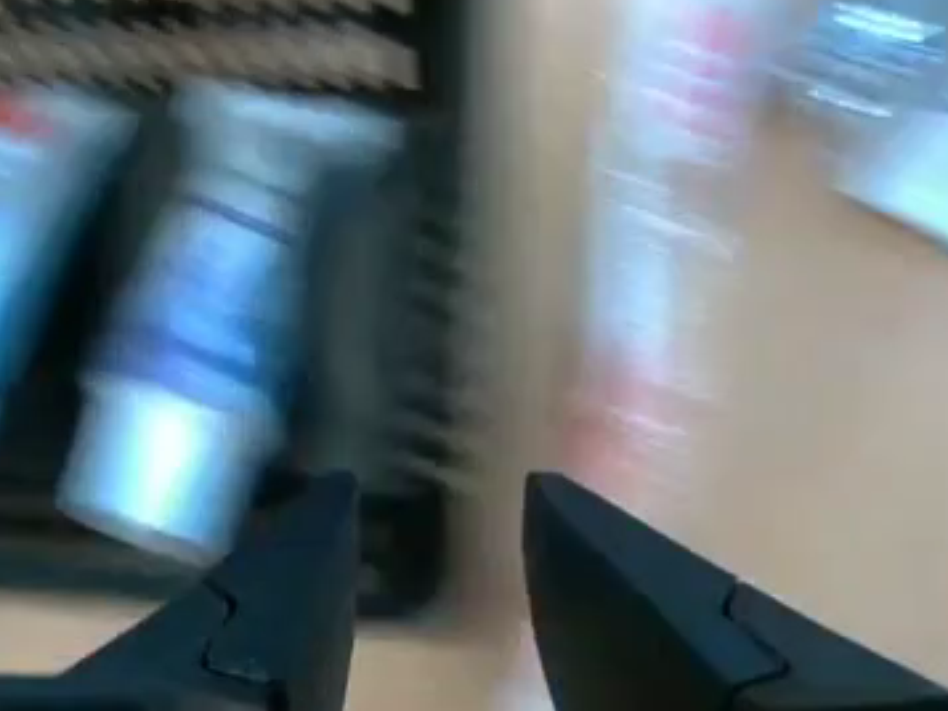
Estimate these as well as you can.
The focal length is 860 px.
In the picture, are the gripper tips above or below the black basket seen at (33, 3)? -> Below.
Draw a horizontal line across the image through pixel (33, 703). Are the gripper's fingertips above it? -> Yes.
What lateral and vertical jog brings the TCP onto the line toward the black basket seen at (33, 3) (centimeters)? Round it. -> 7 cm to the left; 6 cm up.
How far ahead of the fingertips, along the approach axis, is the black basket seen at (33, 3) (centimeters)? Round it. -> 8 cm.
